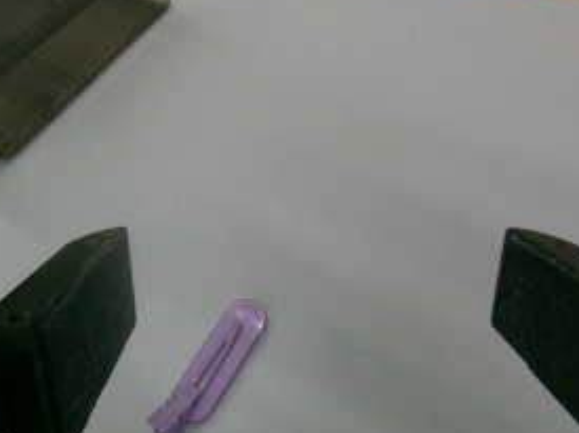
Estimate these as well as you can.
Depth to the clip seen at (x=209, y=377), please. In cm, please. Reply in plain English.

Seen from the camera, the clip seen at (x=209, y=377) lies at a depth of 15.1 cm.

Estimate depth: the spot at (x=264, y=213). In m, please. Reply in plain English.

The camera is separated from the spot at (x=264, y=213) by 0.188 m.

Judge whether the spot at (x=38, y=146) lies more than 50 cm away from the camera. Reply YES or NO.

NO

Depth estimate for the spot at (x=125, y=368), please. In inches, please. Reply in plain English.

Along the camera's viewing axis, the spot at (x=125, y=368) is 6.2 in out.

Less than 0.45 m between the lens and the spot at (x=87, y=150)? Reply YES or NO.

YES

